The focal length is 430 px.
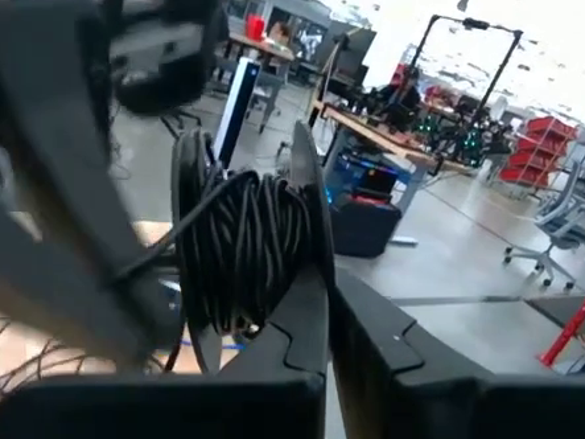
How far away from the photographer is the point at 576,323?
248.7cm

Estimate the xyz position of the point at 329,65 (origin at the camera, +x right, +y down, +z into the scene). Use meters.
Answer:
(0.307, -1.284, 3.527)

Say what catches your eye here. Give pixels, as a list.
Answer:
- cord (247, 249)

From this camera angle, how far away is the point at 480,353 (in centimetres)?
234.5

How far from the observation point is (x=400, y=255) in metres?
3.20

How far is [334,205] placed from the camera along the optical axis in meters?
2.83

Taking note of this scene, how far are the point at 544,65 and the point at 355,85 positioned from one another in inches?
99.86

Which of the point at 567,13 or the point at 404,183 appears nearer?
the point at 404,183

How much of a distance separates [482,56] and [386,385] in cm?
404.1

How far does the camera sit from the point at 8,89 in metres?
0.09

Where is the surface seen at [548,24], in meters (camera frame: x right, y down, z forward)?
(2.750, -2.092, 4.539)

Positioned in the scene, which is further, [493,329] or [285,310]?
[493,329]

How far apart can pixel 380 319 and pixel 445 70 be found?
159.22 inches

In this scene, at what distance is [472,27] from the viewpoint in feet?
11.48

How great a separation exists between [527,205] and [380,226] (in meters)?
2.95

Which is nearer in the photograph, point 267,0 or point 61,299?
point 61,299

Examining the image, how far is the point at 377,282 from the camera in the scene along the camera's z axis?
268.6 centimetres

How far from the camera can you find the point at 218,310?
0.11 meters
